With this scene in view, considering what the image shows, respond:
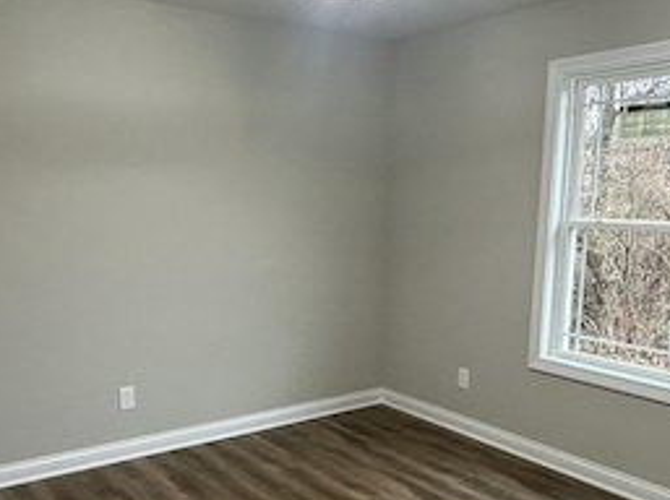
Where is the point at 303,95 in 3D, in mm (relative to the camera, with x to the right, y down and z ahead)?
(-205, -927, 4377)

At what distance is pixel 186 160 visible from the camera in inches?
154

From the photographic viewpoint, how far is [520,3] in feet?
12.5

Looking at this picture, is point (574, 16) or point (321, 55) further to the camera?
point (321, 55)

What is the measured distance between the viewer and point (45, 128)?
342cm

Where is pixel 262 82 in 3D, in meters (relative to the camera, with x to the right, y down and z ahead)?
(-0.44, -0.97, 4.20)

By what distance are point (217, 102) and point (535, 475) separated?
8.90 ft

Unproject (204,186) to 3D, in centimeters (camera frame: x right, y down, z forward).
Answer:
(-76, -34, 399)

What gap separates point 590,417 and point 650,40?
72.4 inches

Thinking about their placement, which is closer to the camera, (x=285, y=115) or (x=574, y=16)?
(x=574, y=16)

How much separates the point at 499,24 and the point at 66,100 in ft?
7.72

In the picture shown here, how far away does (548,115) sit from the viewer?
12.3 feet

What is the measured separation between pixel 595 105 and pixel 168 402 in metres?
2.83

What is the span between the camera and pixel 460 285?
4283 millimetres

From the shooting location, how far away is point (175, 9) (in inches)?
151

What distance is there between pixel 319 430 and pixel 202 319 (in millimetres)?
1049

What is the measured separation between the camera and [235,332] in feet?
13.7

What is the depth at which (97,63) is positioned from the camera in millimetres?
3578

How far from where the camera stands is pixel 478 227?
4157mm

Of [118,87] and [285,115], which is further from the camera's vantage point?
[285,115]

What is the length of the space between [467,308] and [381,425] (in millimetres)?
951
